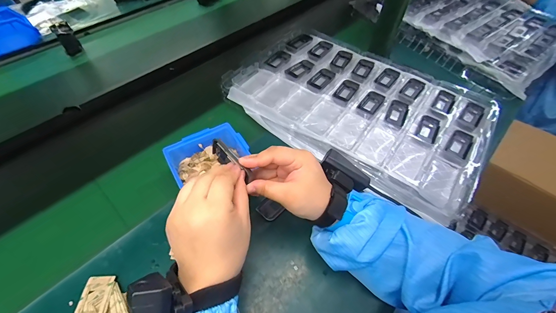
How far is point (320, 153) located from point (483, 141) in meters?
0.305

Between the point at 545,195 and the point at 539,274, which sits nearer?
the point at 539,274

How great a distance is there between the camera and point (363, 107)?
0.543m

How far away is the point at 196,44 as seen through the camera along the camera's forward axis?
98.0 cm

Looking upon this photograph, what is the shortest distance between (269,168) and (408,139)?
29.3 centimetres

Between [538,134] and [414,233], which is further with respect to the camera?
[538,134]

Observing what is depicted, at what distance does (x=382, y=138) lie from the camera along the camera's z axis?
491 mm

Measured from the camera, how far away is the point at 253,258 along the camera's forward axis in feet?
1.285

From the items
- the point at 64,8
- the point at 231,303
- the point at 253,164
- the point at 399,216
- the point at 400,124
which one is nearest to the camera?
the point at 231,303

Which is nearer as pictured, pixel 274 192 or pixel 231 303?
pixel 231 303

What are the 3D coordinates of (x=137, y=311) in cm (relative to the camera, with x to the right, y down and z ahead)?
(-11.3, 12.4, 21.1)

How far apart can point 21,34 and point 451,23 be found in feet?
3.561

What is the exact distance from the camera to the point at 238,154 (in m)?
0.465

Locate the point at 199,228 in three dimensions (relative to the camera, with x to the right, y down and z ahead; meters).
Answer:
(-0.073, 0.067, 0.243)

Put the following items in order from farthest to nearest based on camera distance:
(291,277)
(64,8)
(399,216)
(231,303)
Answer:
1. (64,8)
2. (291,277)
3. (399,216)
4. (231,303)

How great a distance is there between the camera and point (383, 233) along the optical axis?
334 millimetres

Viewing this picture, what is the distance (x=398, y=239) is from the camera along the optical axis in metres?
0.340

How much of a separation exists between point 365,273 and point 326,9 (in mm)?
919

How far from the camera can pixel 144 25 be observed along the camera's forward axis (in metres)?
0.842

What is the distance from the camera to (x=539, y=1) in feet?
2.387

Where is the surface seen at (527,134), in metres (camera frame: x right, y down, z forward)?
(0.725, -0.063, 0.759)

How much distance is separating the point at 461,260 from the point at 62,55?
0.963 m

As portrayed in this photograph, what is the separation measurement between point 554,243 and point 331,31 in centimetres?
96.2
